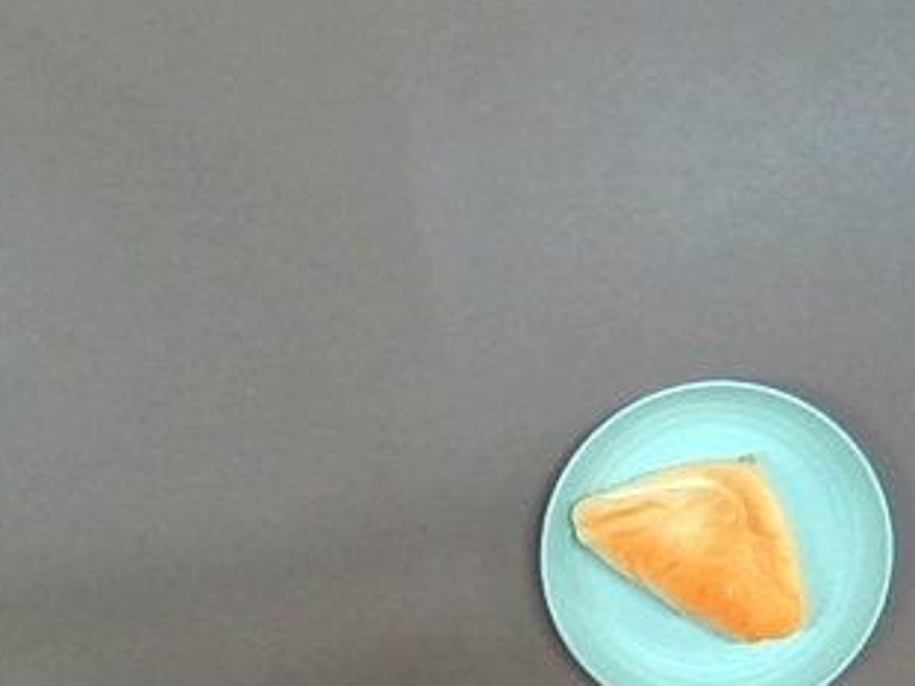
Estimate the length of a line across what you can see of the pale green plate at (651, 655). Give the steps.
True span: about 20.3 cm
Opposite edges: (542, 552), (892, 552)
Span in pixels = 892 - 542 = 350 px
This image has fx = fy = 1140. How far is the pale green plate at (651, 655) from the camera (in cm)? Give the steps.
Distance from the camera = focal length * true span / span in pixels = 1140 * 20.3 / 350 = 66.1 cm
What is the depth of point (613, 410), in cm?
66.0
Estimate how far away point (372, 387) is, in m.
0.66
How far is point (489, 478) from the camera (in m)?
0.67
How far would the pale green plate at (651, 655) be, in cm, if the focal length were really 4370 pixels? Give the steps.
Distance from the camera = focal length * true span / span in pixels = 4370 * 20.3 / 350 = 253.5 cm
